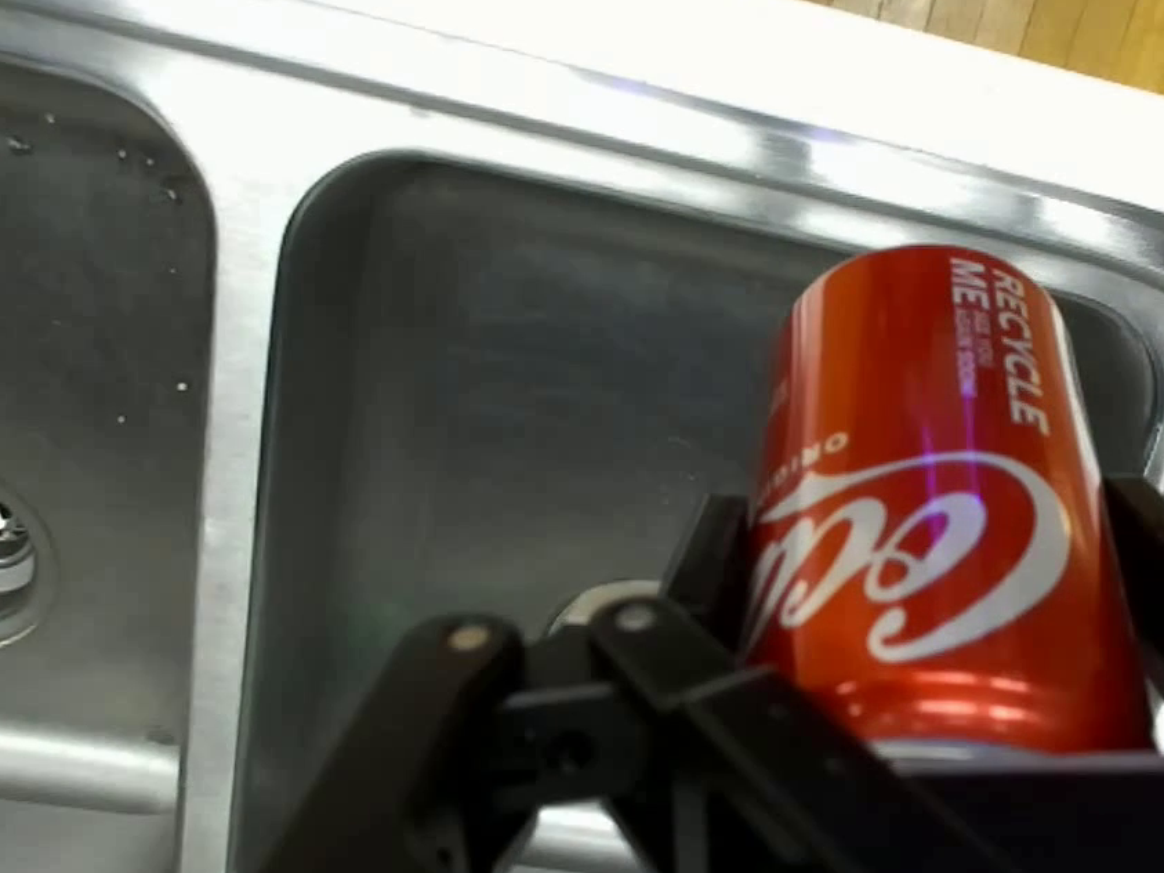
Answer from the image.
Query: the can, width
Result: Roughly 0.051 m.
